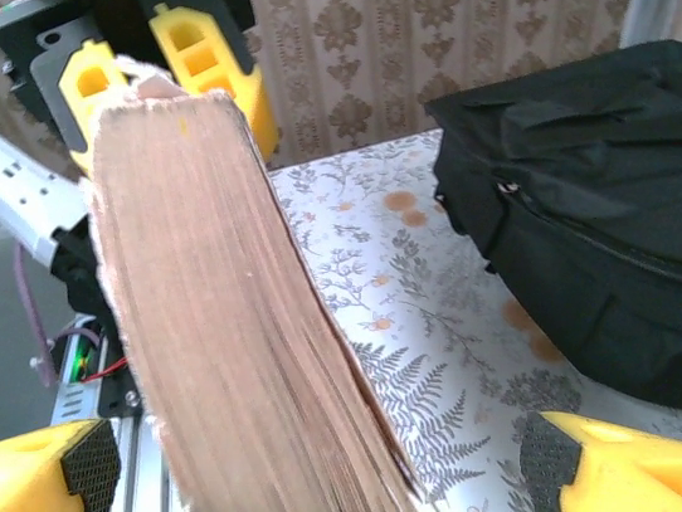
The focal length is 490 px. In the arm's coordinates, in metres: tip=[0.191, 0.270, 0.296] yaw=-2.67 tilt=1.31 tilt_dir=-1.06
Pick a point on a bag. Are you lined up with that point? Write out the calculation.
Bag: at (574, 170)
Going straight down, the gripper lands at: (319, 439)
Offset right in the picture ≈ 0.185 m
Offset up in the picture ≈ 0.282 m
Picture right, in the arm's axes = (cos(yaw), sin(yaw)) = (cos(-2.67), sin(-2.67)) = (-0.891, -0.454)
Picture up, in the arm's axes = (-sin(yaw), cos(yaw)) = (0.454, -0.891)
Move = offset right × picture right + offset up × picture up = 0.185 × (-0.891, -0.454) + 0.282 × (0.454, -0.891) = (-0.037, -0.335) m
Goal = tip + move = (0.191, 0.270) + (-0.037, -0.335) = (0.154, -0.065) m
Length of the move = √((-0.037)² + (-0.335)²) = 0.337 m
Lined up (within 0.02 m)? 0.337 ≥ 0.02, so no
